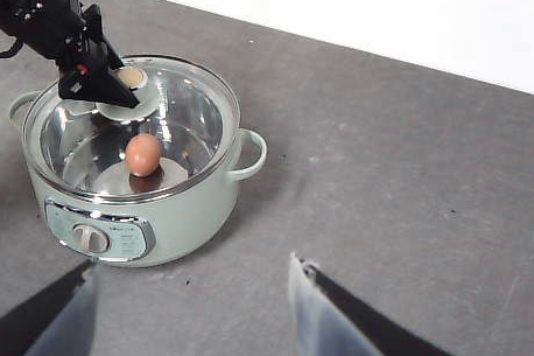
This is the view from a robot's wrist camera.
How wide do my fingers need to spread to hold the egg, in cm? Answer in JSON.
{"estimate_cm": 4.3}
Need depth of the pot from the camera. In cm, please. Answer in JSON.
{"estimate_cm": 54.1}
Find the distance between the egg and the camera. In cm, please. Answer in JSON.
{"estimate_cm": 62.1}
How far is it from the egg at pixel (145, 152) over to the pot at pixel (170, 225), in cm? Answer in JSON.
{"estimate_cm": 11.8}
